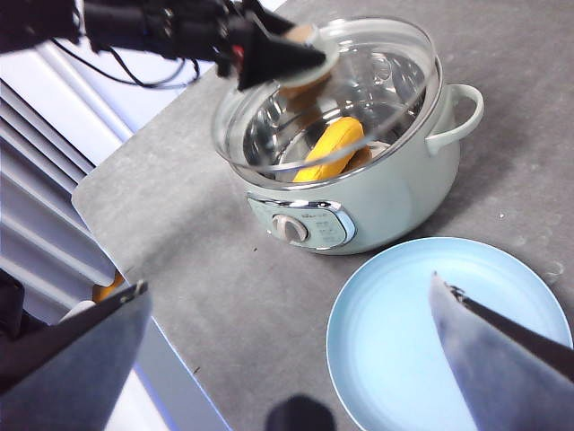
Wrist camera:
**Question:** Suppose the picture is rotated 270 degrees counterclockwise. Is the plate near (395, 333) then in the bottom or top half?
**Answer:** bottom

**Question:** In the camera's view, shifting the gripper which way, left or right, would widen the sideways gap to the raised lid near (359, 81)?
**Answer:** left

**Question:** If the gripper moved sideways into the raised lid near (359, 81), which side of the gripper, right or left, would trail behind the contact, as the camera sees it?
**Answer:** left

